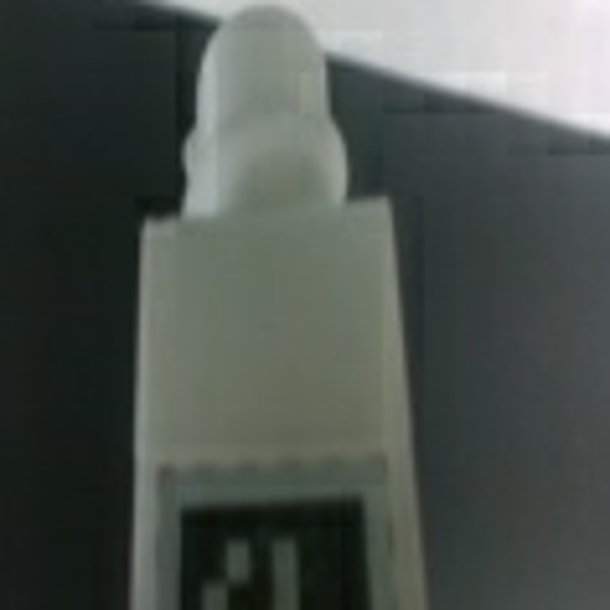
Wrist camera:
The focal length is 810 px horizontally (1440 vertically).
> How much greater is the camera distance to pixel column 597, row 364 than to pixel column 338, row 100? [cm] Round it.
4 centimetres
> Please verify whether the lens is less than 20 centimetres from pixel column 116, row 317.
no
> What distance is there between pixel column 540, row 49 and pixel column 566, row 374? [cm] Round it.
9 centimetres
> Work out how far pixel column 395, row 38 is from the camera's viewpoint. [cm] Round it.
21 centimetres
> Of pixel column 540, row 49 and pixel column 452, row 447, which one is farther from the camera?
pixel column 452, row 447
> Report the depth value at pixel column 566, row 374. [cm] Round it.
28 centimetres
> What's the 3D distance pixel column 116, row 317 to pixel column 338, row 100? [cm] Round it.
9 centimetres
